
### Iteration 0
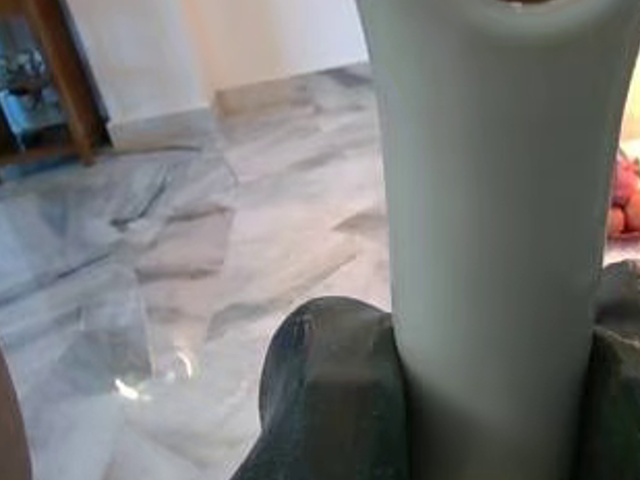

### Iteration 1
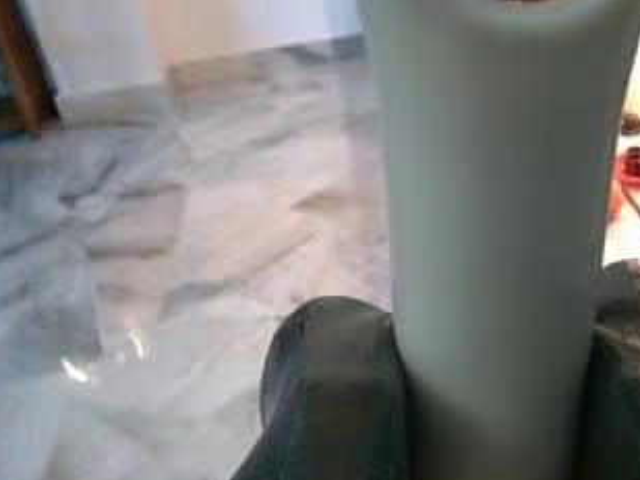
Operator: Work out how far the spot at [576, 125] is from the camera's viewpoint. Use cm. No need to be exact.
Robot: Roughly 7 centimetres.
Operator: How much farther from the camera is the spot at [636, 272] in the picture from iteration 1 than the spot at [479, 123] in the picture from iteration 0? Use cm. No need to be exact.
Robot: 3 centimetres.
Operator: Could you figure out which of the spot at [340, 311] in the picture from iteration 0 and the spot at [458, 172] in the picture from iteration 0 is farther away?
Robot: The spot at [340, 311] in the picture from iteration 0.
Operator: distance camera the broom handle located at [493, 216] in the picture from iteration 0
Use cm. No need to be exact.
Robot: Roughly 7 centimetres.
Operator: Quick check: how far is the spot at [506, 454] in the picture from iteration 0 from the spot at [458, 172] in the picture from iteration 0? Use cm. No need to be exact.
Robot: Roughly 3 centimetres.
